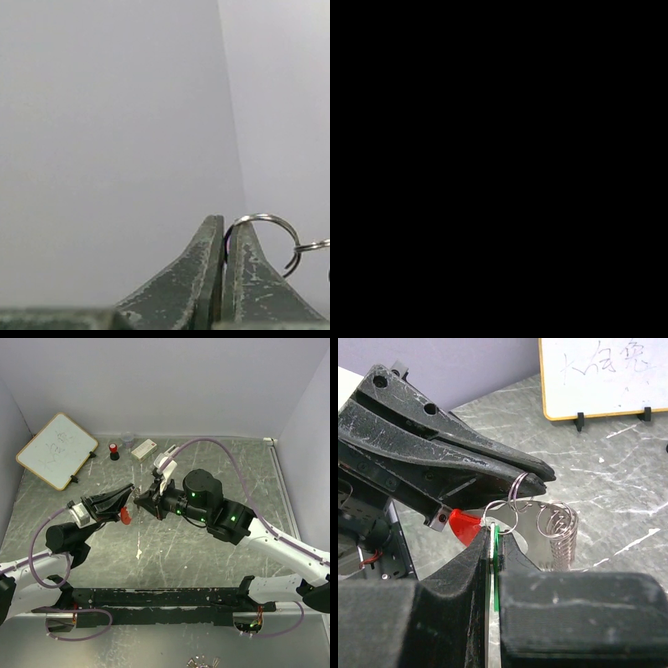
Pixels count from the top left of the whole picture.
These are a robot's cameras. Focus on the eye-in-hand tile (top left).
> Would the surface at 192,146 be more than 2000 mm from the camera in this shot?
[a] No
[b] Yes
[a] No
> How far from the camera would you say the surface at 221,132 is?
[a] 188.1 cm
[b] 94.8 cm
[b] 94.8 cm
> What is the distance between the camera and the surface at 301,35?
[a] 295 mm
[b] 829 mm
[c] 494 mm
[b] 829 mm
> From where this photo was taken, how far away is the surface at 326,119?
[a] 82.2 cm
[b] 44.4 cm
[a] 82.2 cm
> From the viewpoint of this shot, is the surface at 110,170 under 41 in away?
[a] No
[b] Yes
[b] Yes
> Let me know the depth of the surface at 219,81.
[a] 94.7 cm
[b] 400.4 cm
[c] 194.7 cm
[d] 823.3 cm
[a] 94.7 cm
